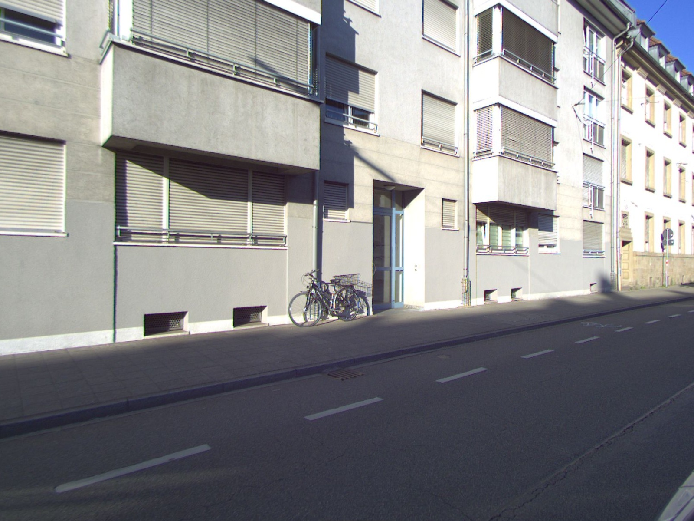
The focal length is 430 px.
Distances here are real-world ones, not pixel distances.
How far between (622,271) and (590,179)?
16.5 ft

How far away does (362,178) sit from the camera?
1006 centimetres

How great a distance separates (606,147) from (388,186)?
43.5 feet

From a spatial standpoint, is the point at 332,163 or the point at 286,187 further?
the point at 332,163

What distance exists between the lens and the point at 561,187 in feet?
52.8

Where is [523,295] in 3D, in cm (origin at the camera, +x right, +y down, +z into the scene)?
(605, 115, 1453)

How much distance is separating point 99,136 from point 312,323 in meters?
4.77

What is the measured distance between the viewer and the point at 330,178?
374 inches

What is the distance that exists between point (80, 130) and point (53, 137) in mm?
371

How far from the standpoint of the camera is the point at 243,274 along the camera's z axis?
27.2 feet

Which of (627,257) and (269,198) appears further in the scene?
(627,257)

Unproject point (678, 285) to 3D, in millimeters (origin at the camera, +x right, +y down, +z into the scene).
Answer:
(17835, 1319, 22593)

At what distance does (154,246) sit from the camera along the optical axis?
7.32 meters

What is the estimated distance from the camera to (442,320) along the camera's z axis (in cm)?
950

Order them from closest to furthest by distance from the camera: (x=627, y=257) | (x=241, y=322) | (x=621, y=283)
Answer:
(x=241, y=322) → (x=621, y=283) → (x=627, y=257)

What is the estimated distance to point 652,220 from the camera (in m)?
23.4

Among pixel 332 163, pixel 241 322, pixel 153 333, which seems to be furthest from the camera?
pixel 332 163

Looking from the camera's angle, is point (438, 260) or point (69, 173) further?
point (438, 260)

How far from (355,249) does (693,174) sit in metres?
29.7

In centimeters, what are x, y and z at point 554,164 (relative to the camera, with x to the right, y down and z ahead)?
(692, -308, 1407)

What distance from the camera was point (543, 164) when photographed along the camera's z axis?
44.3 feet

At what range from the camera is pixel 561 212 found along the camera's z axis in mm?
16101

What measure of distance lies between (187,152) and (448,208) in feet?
23.9
